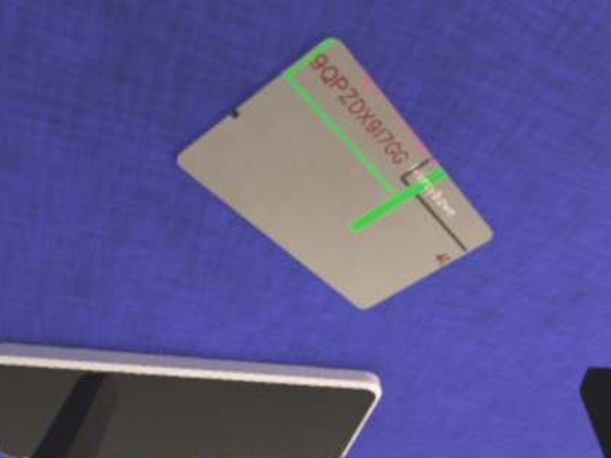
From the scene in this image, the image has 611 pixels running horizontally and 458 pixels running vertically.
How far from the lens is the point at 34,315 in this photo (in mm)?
183

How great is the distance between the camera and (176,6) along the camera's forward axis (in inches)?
4.64

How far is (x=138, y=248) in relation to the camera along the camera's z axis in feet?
0.541

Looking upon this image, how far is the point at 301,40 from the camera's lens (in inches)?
4.85

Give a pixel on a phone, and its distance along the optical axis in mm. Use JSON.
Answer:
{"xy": [178, 405], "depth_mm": 209}

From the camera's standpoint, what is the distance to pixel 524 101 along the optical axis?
135mm

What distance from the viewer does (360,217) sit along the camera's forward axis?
0.159 meters

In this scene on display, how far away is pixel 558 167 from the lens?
15.0cm

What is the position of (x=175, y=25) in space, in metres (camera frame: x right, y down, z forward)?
(-0.028, -0.045, 0.121)

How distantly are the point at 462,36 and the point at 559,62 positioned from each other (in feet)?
0.091

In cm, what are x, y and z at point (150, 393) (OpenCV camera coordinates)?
(-5.6, 6.1, 20.2)

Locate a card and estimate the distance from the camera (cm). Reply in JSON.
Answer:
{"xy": [338, 179], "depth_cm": 14.9}

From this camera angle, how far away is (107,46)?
12.3 cm
